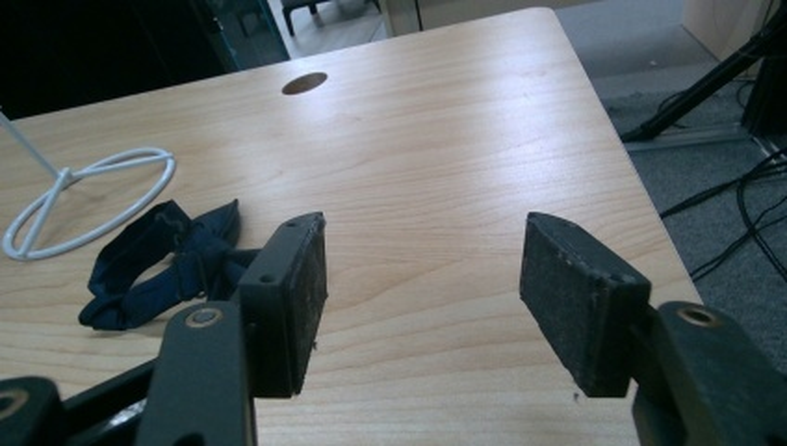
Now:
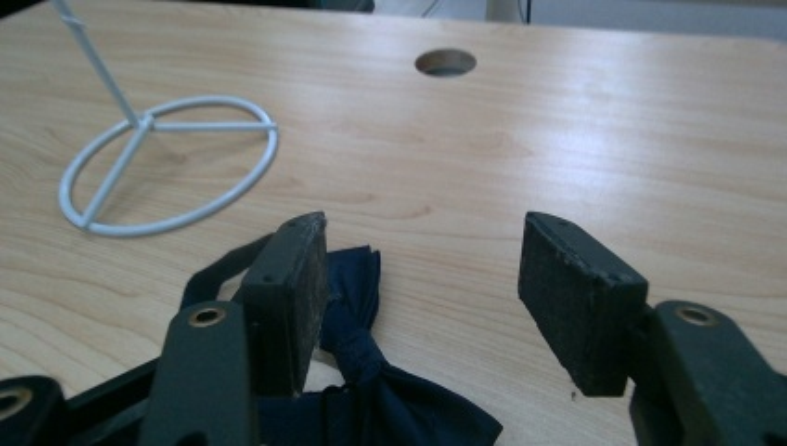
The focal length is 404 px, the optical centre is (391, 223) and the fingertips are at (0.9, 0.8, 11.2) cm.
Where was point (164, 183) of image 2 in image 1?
[87, 216]
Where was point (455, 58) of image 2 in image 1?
[315, 79]
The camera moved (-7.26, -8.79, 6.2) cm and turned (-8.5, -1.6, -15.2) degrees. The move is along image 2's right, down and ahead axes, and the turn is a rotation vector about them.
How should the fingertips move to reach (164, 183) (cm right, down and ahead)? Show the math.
Match in image 1: (87, 216)
Lens distortion: small
With the camera's turn undone = (87, 216) rotated by (8.5, 1.6, 15.2) degrees = (116, 78)
Shift in y = 78 - 183 = -105 px
Pixels from centre = 78 - 223 = -145 px
Depth = (focal length · move down - pixels from centre · move ahead) / shift = (404 · (-8.79) - (-145) · 6.2) / (-105) = (-3551.16 - (-899)) / (-105) = -2652.16 / (-105) = 25.3 cm
Right of the camera ≈ -14.4 cm
Down from the camera ≈ -2.6 cm
From the fingertips = (right, down, depth) - fingertips = (-14.4, -2.6, 25.3) - (0.9, 0.8, 11.2) = (-15.3, -3.4, 14.1) cm
Between the fingers? no
